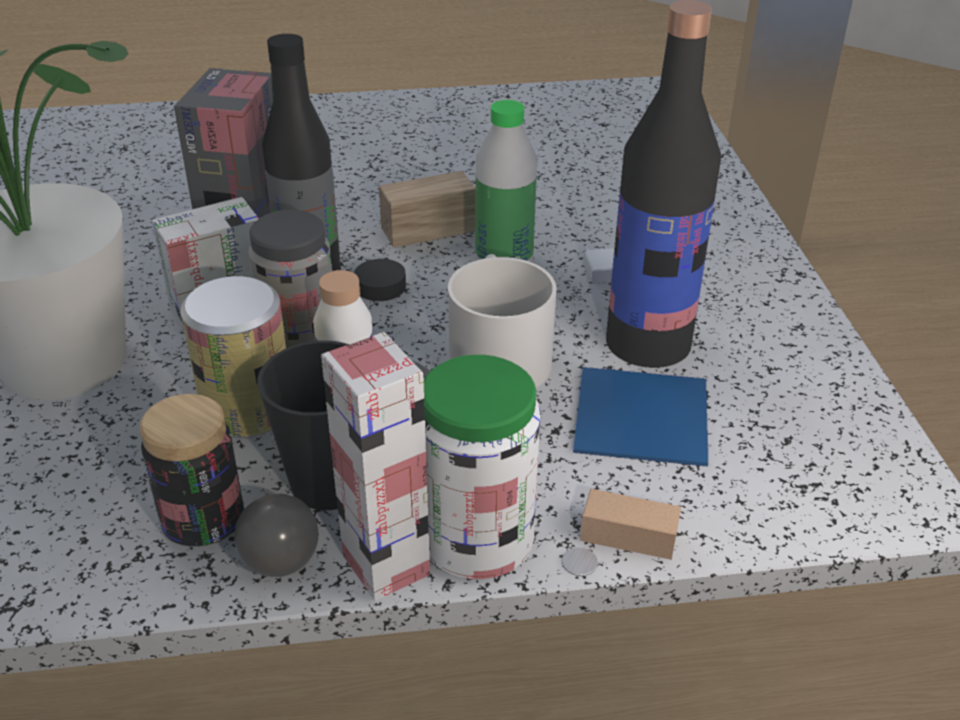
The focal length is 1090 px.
What depth would a depth sensor at the camera report for the box seen at (379,462)?
I'd estimate 66.5 cm.

Let me know the depth of the mug seen at (503,297).
95.0 cm.

Estimate the camera's range to the block seen at (427,208).
107.4 cm from the camera.

Find out if the point at (801,632) is farther than 60 cm from the camera
(yes/no)
Yes

